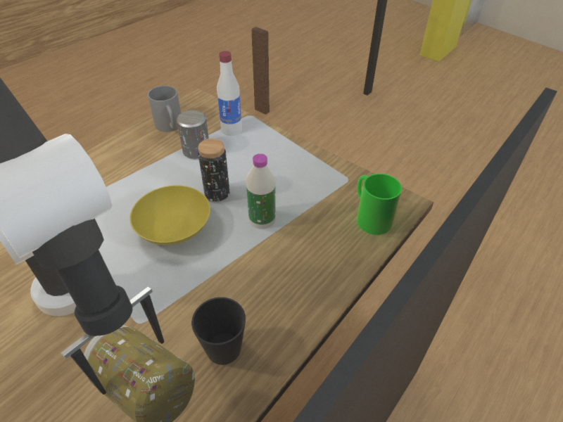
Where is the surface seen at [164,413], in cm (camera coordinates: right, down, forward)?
(-14.5, 25.0, 56.3)

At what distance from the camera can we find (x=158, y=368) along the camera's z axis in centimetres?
54.8

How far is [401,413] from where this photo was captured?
152.4 cm

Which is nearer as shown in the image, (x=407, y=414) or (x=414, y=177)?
(x=407, y=414)

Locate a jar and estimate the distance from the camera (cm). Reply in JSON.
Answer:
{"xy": [214, 169], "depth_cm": 102.2}

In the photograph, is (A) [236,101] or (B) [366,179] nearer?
(B) [366,179]

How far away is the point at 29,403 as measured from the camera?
0.77 meters

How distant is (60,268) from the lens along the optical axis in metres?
0.47

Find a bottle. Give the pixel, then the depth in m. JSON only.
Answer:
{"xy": [229, 97], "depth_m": 1.196}

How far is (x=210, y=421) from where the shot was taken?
2.450ft

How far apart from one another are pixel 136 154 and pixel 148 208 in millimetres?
245

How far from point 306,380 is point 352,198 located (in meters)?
0.80

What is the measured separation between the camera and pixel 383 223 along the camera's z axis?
1.00 m

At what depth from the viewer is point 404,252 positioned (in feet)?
6.57

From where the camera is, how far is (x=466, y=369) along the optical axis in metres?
1.63

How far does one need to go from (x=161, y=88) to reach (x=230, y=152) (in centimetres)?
27.6

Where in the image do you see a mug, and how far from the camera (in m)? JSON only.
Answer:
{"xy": [376, 208], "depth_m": 0.973}

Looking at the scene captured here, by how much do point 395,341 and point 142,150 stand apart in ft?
2.95

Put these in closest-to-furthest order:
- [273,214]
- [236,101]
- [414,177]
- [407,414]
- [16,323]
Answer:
[16,323], [273,214], [236,101], [407,414], [414,177]

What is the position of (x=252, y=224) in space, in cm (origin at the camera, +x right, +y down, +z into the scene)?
(-6.5, 3.1, 104.1)
